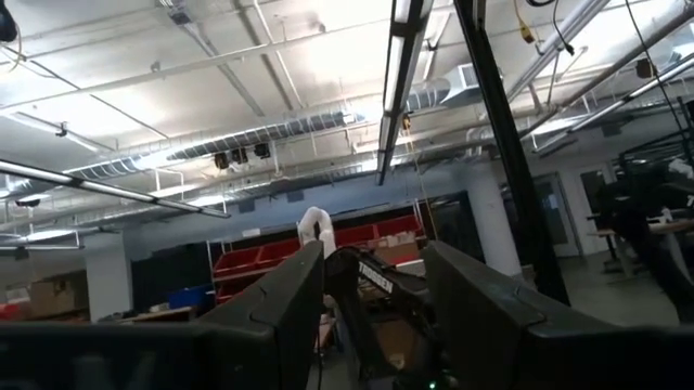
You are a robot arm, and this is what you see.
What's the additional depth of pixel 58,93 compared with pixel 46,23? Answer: Looks like 66 cm.
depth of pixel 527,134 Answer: Roughly 519 cm.
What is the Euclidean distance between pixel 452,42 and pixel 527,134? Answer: Around 231 cm.
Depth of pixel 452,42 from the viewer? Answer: Pixel 452,42 sits about 364 cm away.
